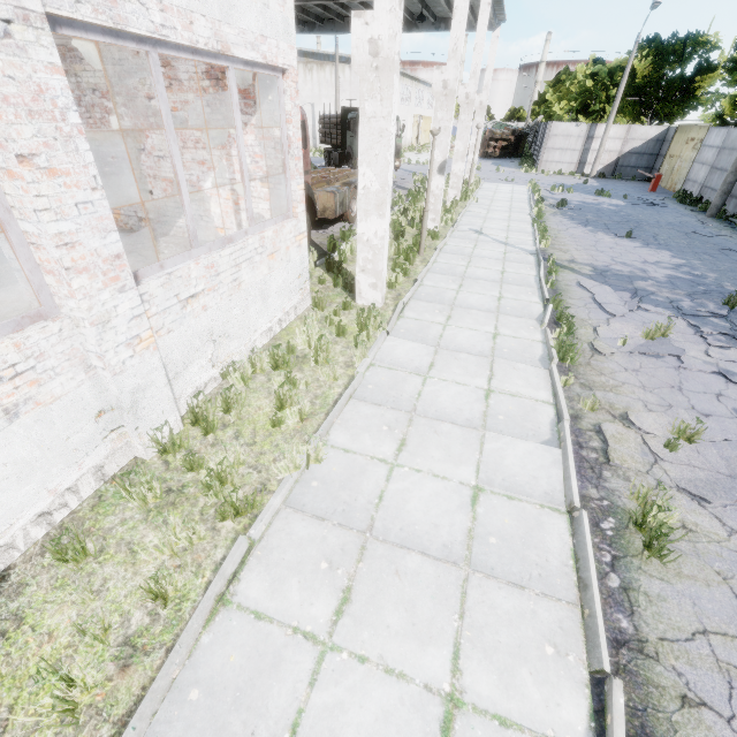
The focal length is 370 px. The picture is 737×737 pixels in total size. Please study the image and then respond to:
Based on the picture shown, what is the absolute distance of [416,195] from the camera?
18.8m

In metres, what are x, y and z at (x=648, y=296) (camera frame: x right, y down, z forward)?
(7.14, -1.83, 9.38)

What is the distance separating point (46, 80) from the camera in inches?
108

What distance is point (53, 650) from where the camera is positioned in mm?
2881

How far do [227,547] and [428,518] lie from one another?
2.06m

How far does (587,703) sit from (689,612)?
1.37m

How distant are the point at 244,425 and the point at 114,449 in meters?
1.47

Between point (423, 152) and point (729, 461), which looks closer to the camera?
point (729, 461)

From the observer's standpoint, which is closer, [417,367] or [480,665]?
[480,665]

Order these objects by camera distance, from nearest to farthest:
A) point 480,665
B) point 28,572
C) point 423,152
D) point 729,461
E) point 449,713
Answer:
point 449,713 < point 480,665 < point 28,572 < point 729,461 < point 423,152

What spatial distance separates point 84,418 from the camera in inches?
149

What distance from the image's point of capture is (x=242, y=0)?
4594mm

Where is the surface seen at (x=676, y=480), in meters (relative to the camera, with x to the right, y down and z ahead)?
(3.74, 1.36, 4.47)

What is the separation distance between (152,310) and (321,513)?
3.03m

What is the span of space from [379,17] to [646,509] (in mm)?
7574

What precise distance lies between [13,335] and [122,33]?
2.97 metres

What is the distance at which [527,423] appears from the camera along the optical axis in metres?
5.25

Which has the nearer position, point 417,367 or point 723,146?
point 417,367

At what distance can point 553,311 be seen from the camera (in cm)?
843

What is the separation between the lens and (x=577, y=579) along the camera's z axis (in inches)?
136

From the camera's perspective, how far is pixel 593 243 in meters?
13.4

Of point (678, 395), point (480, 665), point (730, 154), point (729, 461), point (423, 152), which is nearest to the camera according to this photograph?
point (480, 665)

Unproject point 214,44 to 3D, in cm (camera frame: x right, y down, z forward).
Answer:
(-181, -382, 434)
